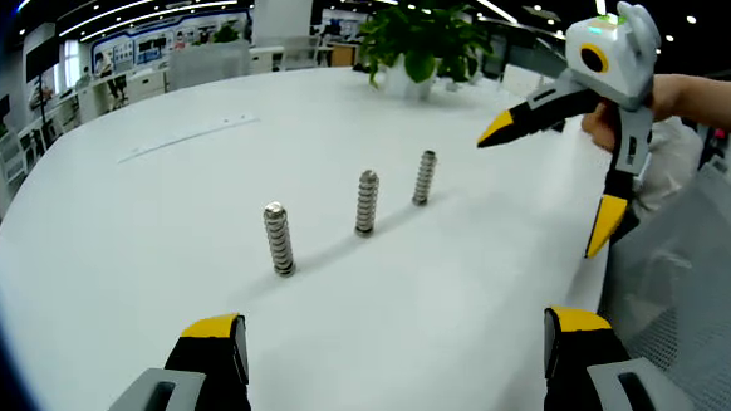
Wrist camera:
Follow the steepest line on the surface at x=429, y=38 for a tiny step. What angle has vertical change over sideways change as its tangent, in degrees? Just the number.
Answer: 75
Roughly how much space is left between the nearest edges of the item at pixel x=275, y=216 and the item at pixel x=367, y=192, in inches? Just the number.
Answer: 2.6
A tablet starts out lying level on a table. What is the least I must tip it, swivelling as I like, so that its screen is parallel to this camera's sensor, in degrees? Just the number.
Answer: 54
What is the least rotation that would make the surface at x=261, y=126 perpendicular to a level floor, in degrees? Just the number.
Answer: 90
